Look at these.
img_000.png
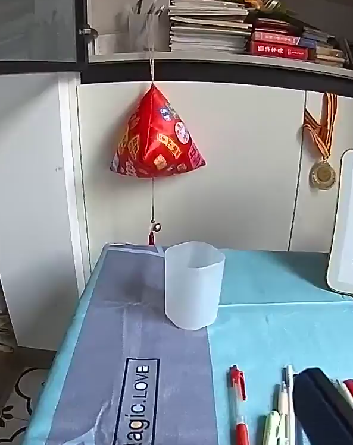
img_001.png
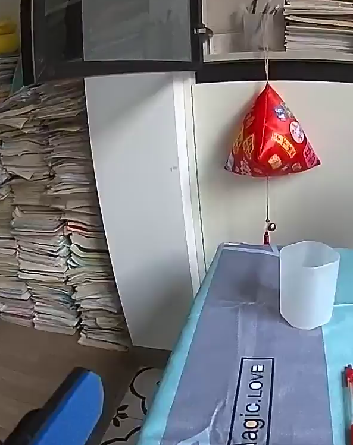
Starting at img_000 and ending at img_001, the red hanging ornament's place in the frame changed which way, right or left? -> Right
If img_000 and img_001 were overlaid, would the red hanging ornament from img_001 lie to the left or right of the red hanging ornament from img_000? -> Right
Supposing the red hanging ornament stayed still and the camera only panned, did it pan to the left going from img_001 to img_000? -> No
